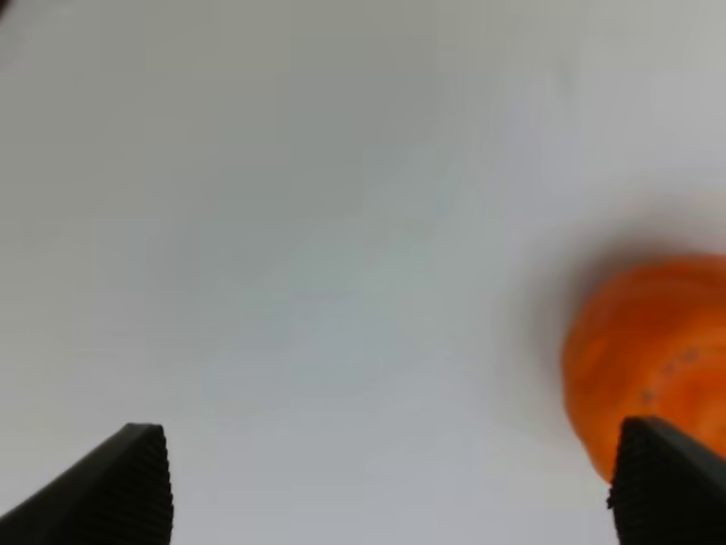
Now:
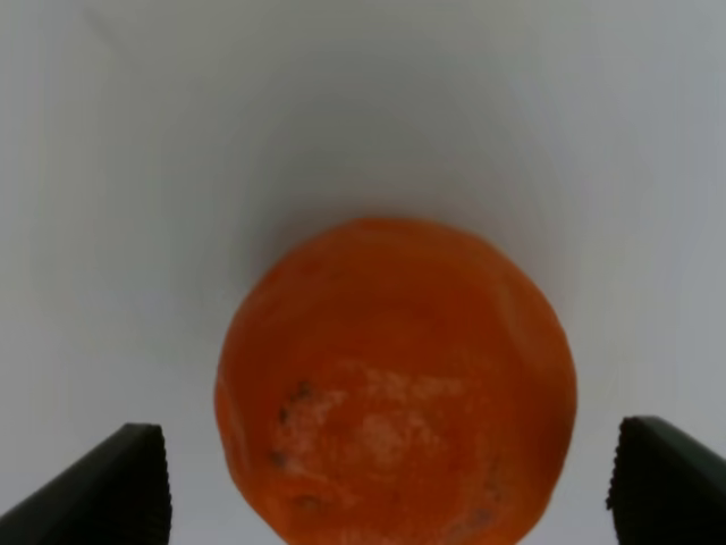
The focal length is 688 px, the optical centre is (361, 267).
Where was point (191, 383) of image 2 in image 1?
[538, 341]
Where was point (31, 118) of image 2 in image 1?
[517, 116]
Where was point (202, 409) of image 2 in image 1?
[537, 363]
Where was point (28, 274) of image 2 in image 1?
[455, 223]
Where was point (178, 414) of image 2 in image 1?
[516, 362]
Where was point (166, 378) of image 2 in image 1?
[520, 332]
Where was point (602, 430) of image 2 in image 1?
out of view
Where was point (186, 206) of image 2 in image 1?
[598, 212]
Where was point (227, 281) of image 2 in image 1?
[599, 275]
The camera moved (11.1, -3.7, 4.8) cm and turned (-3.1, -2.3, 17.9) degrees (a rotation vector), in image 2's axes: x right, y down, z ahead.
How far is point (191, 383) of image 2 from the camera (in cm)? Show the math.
Match in image 1: (538, 341)
Lens distortion: small
Without the rotation = (538, 341) rotated by (3.1, 2.3, -17.9) degrees = (576, 242)
Parallax in x = 576 - 191 = 385 px
Pixels from centre = 576 - 361 = 215 px
Depth = (focal length × move right - pixels from centre × move ahead) / parallax = (688 × 11.1 - 215 × 4.8) / 385 = (7636.8 - 1032) / 385 = 6604.8 / 385 = 17.2 cm
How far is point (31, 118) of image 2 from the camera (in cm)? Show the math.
Match in image 1: (517, 116)
Lens distortion: small
Without the rotation = (517, 116) rotated by (3.1, 2.3, -17.9) degrees = (487, 29)
Parallax in x = 487 - 31 = 456 px
Pixels from centre = 487 - 361 = 126 px
Depth = (focal length × move right - pixels from centre × move ahead) / parallax = (688 × 11.1 - 126 × 4.8) / 456 = (7636.8 - 604.8) / 456 = 7032 / 456 = 15.4 cm
